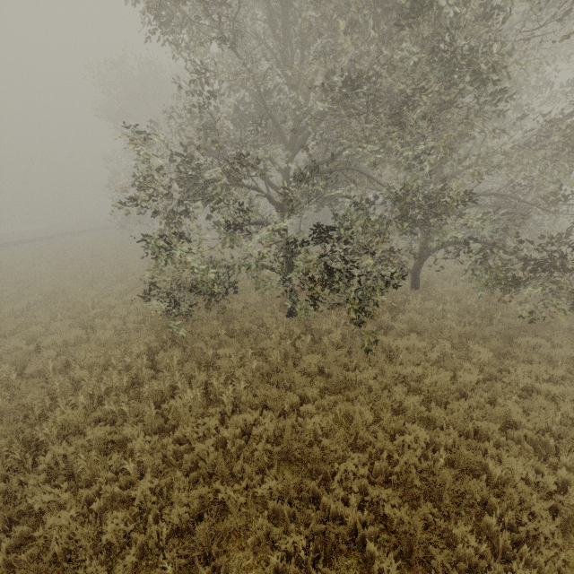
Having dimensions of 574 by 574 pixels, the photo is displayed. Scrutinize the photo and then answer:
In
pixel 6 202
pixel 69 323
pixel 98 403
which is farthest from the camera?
pixel 6 202

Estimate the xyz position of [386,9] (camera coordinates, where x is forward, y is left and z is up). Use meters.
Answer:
(6.47, -2.23, 6.26)

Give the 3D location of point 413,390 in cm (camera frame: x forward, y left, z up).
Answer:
(774, -340, -279)

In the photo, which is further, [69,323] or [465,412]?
[69,323]

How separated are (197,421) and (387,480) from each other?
13.4ft

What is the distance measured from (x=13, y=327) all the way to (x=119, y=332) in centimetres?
421

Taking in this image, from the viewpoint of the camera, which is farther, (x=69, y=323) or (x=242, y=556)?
(x=69, y=323)

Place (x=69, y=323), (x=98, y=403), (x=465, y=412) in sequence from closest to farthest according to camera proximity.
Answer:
(x=465, y=412) → (x=98, y=403) → (x=69, y=323)

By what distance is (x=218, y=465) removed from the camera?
542cm

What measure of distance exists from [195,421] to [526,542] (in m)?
6.21

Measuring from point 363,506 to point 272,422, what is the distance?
2.33m

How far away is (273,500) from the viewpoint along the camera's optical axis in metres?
5.13

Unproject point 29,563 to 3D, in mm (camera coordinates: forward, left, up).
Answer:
(4207, 3780, -4056)

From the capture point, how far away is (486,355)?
27.0 feet

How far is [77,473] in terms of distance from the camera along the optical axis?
524cm

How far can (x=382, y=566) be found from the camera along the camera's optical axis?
4.00 m

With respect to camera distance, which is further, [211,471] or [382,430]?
[382,430]

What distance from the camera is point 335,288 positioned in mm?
7082

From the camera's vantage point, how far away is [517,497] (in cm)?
449

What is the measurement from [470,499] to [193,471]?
5100 mm

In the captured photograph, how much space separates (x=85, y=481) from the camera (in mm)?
5488

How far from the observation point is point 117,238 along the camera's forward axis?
1347 inches
